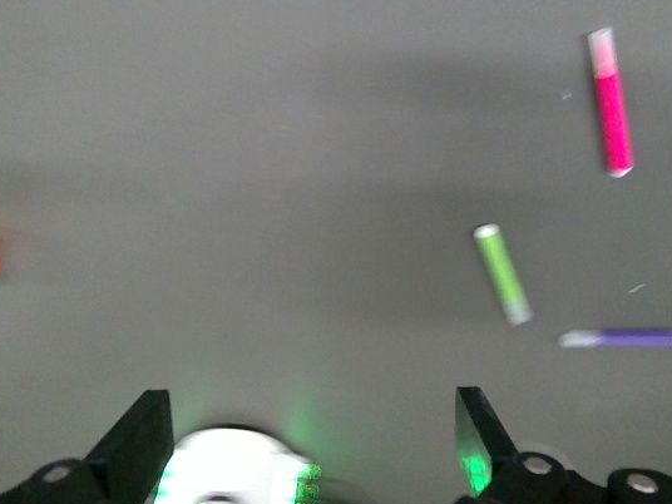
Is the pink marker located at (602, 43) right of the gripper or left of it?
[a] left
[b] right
b
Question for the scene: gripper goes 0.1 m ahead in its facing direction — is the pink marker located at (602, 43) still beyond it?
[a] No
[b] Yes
b
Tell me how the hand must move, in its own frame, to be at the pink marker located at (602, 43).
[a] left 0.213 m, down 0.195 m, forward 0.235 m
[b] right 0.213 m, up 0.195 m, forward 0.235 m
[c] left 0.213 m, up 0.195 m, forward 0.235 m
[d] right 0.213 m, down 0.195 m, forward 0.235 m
b
